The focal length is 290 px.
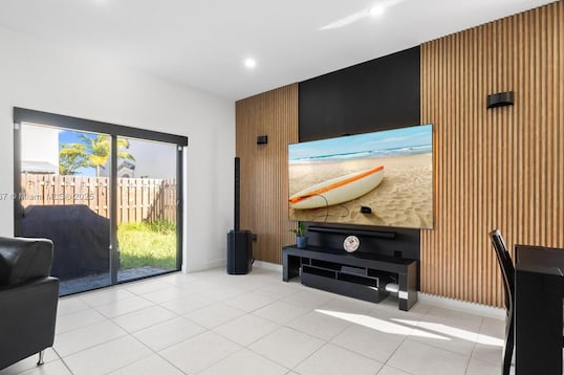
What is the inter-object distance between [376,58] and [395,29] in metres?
0.68

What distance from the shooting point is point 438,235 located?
3.30 metres

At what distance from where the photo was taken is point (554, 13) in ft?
8.83

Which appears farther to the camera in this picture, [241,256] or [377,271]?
[241,256]

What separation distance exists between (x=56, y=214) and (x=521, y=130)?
540cm

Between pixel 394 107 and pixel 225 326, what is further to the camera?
pixel 394 107

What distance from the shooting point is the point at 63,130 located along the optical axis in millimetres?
3825

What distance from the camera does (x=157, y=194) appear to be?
475 cm

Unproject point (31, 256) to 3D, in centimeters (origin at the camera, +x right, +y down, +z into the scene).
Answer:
(-183, 51, 219)

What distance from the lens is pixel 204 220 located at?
5163 mm

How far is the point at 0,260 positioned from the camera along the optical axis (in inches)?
85.4

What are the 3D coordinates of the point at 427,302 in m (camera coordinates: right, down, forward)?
(1.75, 1.38, 3.35)

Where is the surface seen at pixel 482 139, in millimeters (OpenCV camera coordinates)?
(2166, -510, 3035)

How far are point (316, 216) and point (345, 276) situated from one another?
0.99 metres

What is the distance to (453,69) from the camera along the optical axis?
325 centimetres

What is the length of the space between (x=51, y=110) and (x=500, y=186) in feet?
16.8

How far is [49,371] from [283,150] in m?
3.79

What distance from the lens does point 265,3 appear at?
112 inches

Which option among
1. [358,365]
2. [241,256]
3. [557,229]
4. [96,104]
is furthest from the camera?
[241,256]

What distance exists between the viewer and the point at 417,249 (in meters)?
3.47

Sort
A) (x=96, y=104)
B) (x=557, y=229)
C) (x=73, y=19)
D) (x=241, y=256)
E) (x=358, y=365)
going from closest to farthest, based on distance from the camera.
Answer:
(x=358, y=365) < (x=557, y=229) < (x=73, y=19) < (x=96, y=104) < (x=241, y=256)

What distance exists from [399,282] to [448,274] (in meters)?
0.57

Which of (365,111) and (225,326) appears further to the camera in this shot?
(365,111)
